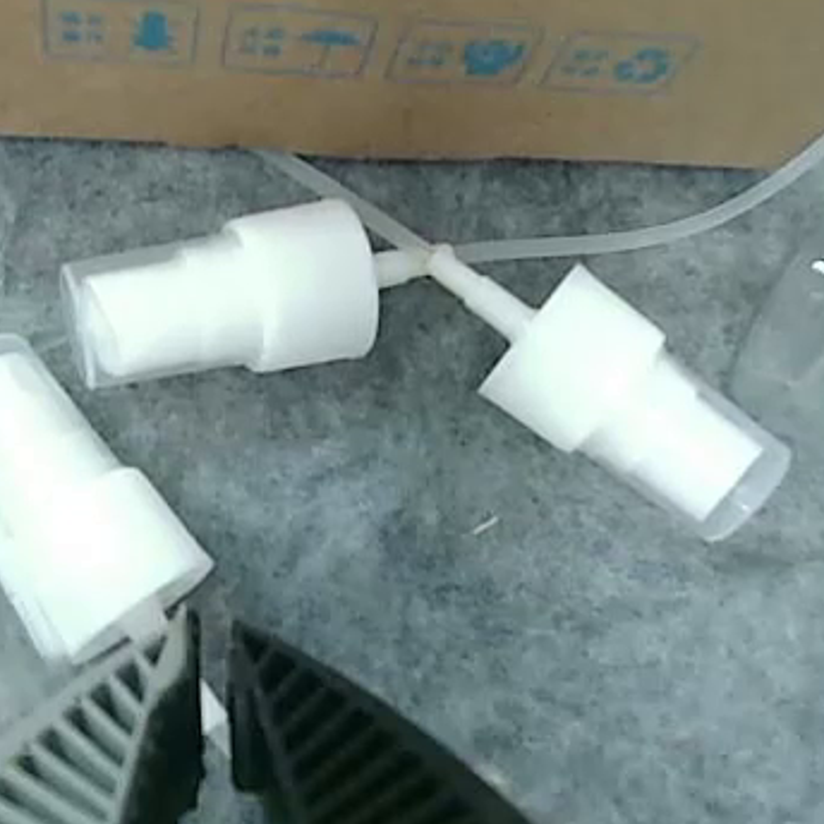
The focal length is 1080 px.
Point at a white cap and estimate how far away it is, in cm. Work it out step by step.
Pixel: (269, 295)
Endpoints: (68, 323), (375, 273)
Apparent span = √((375 − 68)² + (323 − 273)²) = 311 px
Physical span ≈ 4.2 cm
Distance = focal length × physical span / apparent span = 1080 × 4.2 / 311 = 14.6 cm
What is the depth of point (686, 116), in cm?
15.5
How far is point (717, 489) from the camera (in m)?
0.15
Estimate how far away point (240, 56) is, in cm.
13.9
